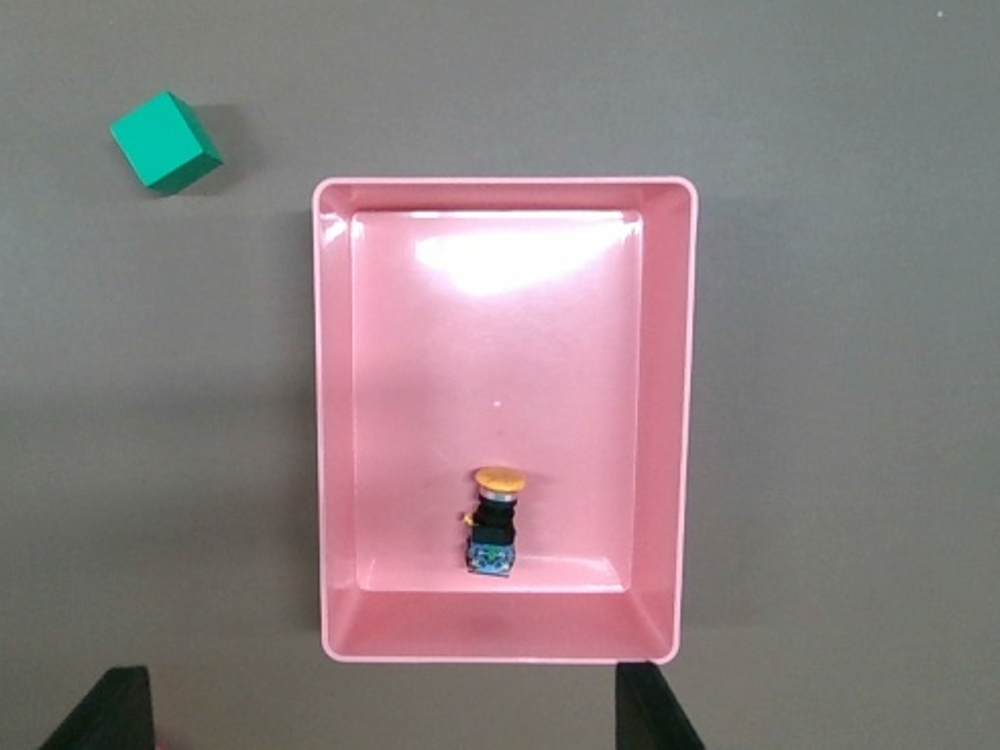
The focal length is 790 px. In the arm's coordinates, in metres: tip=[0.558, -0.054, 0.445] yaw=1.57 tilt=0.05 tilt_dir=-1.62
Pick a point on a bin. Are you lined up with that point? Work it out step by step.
Bin: pixel (660, 404)
Spot straight below the gripper: (447, 400)
Gap right in the image ~ 0.151 m
Gap up in the image ~ 0.003 m
Image right, in the arm's axes = (cos(yaw), sin(yaw)) = (cos(1.57), sin(1.57)) = (0.001, 1.000)
Image up, in the arm's axes = (-sin(yaw), cos(yaw)) = (-1.000, 0.001)
Move = gap right * image right + gap up * image up = 0.151 * (0.001, 1.000) + 0.003 * (-1.000, 0.001) = (-0.003, 0.151) m
Goal = tip + move = (0.558, -0.054) + (-0.003, 0.151) = (0.555, 0.097) m
Length of the move = sqrt((-0.003)**2 + 0.151**2) = 0.151 m
Lined up (within 0.02 m)? 0.151 >= 0.02, so no
